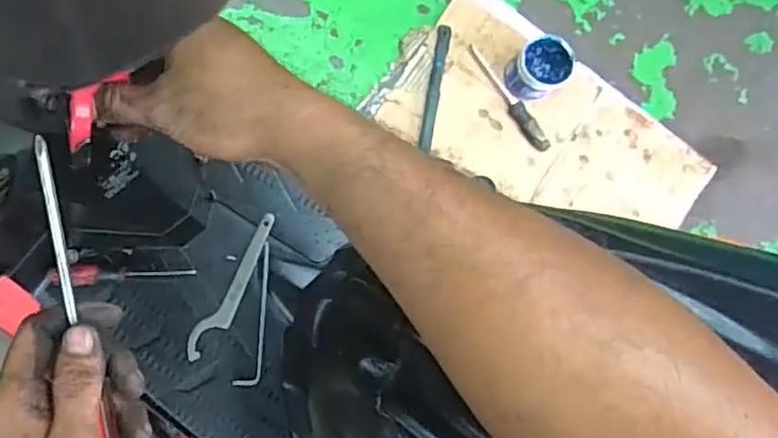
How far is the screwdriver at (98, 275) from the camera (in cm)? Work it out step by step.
Edges: (47, 275), (195, 275)
Real size across the line of sight: about 16.8 cm
Size in the image = 195 - 47 = 148 px
Focal length: about 640 px
Distance = focal length * real size / size in the image = 640 * 16.8 / 148 = 72.6 cm
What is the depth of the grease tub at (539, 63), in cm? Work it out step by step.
Edges: (512, 95), (565, 42)
Real size across the line of sight: about 14.4 cm
Size in the image = sqrt((565 - 512)^2 + (95 - 42)^2) = 75 px
Distance = focal length * real size / size in the image = 640 * 14.4 / 75 = 122.9 cm
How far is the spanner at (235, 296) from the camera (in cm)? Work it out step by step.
Edges: (274, 222), (187, 360)
Real size across the line of sight: about 18.4 cm
Size in the image = sqrt((274 - 187)^2 + (360 - 222)^2) = 163 px
Distance = focal length * real size / size in the image = 640 * 18.4 / 163 = 72.2 cm
